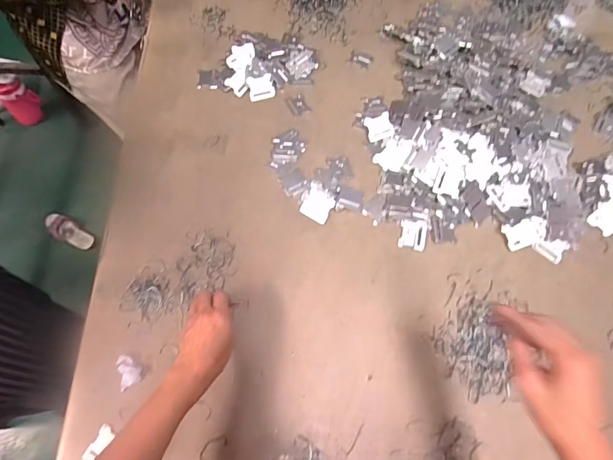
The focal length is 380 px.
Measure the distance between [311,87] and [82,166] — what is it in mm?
1349

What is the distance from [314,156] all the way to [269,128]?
107 mm

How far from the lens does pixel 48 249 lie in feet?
4.413

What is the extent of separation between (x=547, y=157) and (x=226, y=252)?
2.056ft

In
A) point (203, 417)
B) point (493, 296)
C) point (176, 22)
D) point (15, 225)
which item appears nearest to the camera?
point (203, 417)

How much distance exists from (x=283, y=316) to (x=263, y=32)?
0.647m

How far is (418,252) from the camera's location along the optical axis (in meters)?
0.666

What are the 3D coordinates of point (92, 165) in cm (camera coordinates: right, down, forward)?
(-98.1, -29.7, 167.3)

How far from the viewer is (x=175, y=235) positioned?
63.0 centimetres

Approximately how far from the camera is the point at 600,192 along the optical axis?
730 mm

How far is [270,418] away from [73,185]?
5.196 ft

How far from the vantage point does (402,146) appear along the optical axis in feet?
2.407

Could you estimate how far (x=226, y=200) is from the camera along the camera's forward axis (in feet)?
2.195

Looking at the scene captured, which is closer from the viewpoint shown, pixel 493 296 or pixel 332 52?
pixel 493 296

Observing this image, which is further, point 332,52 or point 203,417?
point 332,52

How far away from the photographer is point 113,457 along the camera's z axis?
1.129 feet

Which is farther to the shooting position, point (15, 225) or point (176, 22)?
point (15, 225)

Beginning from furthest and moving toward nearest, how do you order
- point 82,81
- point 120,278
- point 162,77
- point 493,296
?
point 82,81 > point 162,77 > point 493,296 > point 120,278

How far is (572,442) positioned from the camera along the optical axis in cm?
32.5

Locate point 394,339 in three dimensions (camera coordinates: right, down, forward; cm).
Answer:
(13.5, 17.0, 60.0)

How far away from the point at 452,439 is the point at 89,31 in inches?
45.29

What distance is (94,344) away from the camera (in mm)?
535

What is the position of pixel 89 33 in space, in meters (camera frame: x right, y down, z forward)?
(-0.545, -0.494, 0.918)
